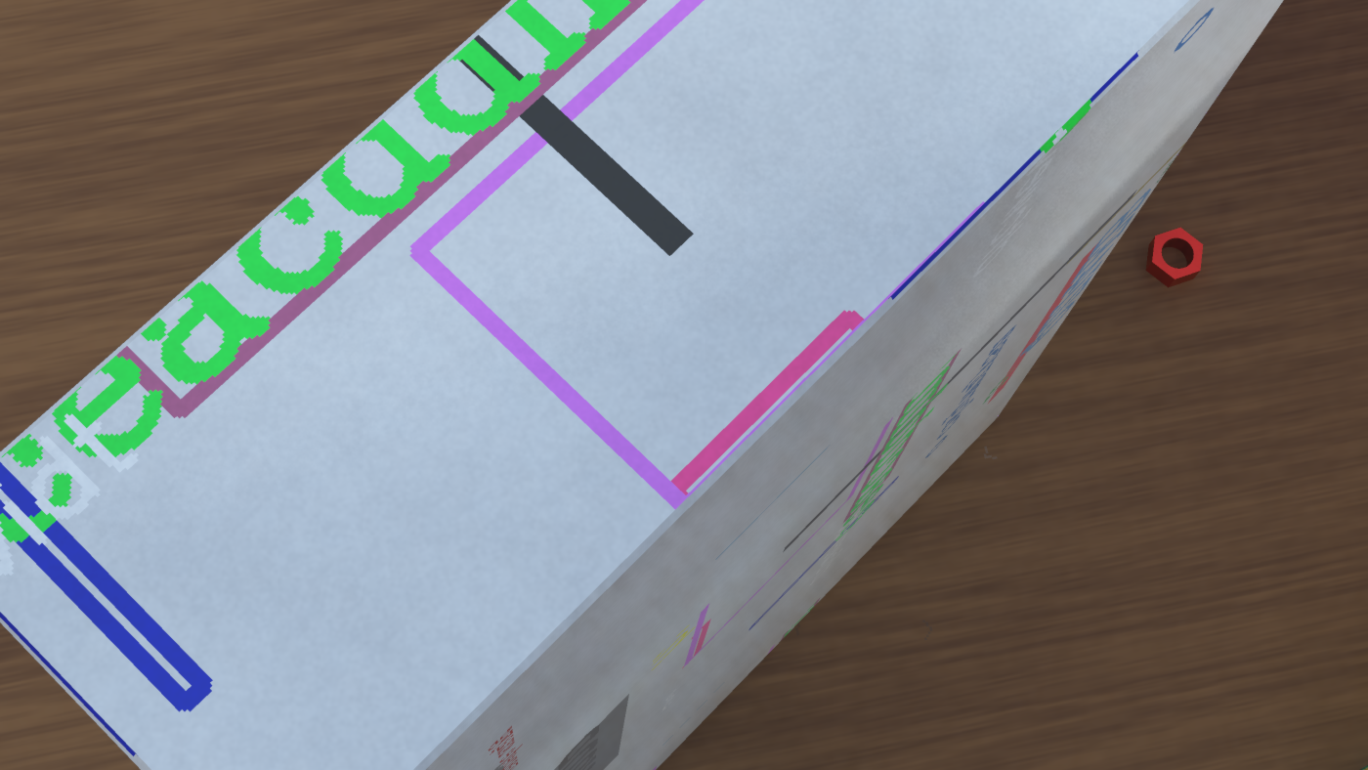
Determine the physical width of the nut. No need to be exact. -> 14 millimetres
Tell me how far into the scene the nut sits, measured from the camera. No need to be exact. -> 568 millimetres
